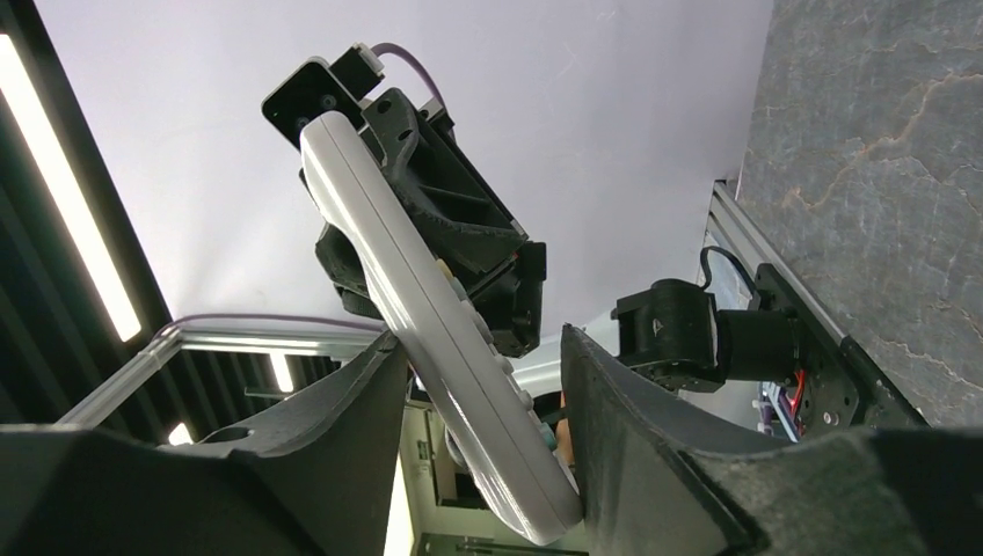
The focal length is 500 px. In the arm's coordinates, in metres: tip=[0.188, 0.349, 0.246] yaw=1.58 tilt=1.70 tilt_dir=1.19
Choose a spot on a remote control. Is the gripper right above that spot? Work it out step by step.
Remote control: at (394, 249)
Spot straight below the gripper: right of the picture
Offset right in the picture ≈ -0.009 m
Offset up in the picture ≈ -0.032 m
Picture right, in the arm's axes = (cos(yaw), sin(yaw)) = (cos(1.58), sin(1.58)) = (-0.009, 1.000)
Picture up, in the arm's axes = (-sin(yaw), cos(yaw)) = (-1.000, -0.009)
Move = offset right × picture right + offset up × picture up = -0.009 × (-0.009, 1.000) + (-0.032) × (-1.000, -0.009) = (0.032, -0.009) m
New position = tip + move = (0.188, 0.349) + (0.032, -0.009) = (0.220, 0.340) m
Length of the move = √(0.032² + (-0.009)²) = 0.033 m
Lined up (within 0.02 m)? 0.033 ≥ 0.02, so no
